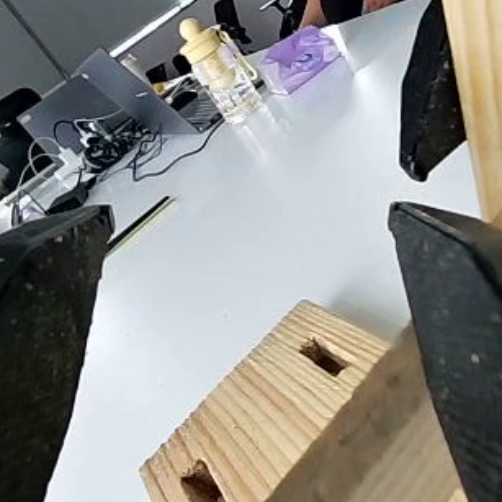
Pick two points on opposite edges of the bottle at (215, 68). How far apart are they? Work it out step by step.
Actual size ≈ 8.4 cm
Edge pixels: (198, 81), (239, 53)
Size in pixels = √((239 - 198)² + (81 - 53)²) = 50 px
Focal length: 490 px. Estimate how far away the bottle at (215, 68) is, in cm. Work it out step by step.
Distance = focal length × actual size / size in pixels = 490 × 8.4 / 50 = 82.3 cm
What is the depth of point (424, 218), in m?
0.087
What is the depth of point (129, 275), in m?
0.565
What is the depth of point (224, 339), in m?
0.358
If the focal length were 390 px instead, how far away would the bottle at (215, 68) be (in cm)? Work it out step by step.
Distance = focal length × actual size / size in pixels = 390 × 8.4 / 50 = 65.5 cm
